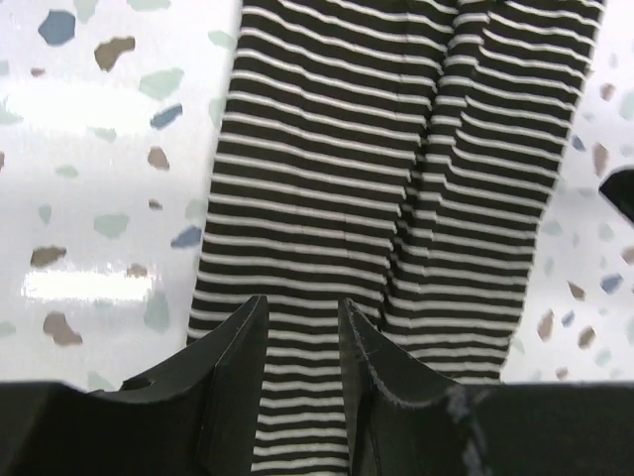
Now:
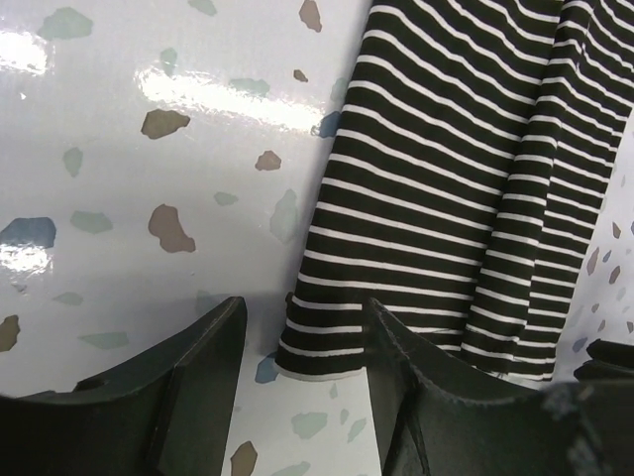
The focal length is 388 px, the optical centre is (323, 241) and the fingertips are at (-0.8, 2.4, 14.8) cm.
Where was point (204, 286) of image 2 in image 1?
[93, 367]
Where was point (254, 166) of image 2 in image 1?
[123, 275]
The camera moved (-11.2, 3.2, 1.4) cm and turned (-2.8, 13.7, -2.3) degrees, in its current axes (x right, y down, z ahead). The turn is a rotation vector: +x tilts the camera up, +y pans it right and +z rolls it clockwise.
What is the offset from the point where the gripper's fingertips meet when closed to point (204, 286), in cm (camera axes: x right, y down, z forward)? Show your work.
In image 1: (93, 367)
Lens distortion: small
Corrected for the turn = (93, 367) rotated by (2.8, -13.7, 2.3) degrees = (-57, 356)
Shift in x = -57 - 204 = -261 px
Pixels from centre = -57 - 323 = -380 px
Depth = (focal length * move right - pixels from centre * move ahead) / shift = (388 * (-11.2) - (-380) * 1.4) / (-261) = (-4345.6 - (-532)) / (-261) = -3813.6 / (-261) = 14.6 cm
Right of the camera = (x - centre x) * depth / focal length = (204 - 323) * 14.6 / 388 = -4.5 cm
Down from the camera = (y - centre y) * depth / focal length = (286 - 241) * 14.6 / 388 = 1.7 cm
From the fingertips = (right, down, depth) - fingertips = (-4.5, 1.7, 14.6) - (-0.8, 2.4, 14.8) = (-3.7, -0.7, -0.2) cm
Between the fingers? maybe
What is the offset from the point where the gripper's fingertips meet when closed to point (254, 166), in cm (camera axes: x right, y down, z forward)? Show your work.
In image 1: (123, 275)
Lens distortion: small
Corrected for the turn = (123, 275) rotated by (2.8, -13.7, 2.3) degrees = (-14, 249)
Shift in x = -14 - 254 = -268 px
Pixels from centre = -14 - 323 = -337 px
Depth = (focal length * move right - pixels from centre * move ahead) / shift = (388 * (-11.2) - (-337) * 1.4) / (-268) = (-4345.6 - (-471.8)) / (-268) = -3873.8 / (-268) = 14.5 cm
Right of the camera = (x - centre x) * depth / focal length = (254 - 323) * 14.5 / 388 = -2.6 cm
Down from the camera = (y - centre y) * depth / focal length = (166 - 241) * 14.5 / 388 = -2.8 cm
From the fingertips = (right, down, depth) - fingertips = (-2.6, -2.8, 14.5) - (-0.8, 2.4, 14.8) = (-1.8, -5.2, -0.3) cm
Between the fingers? no
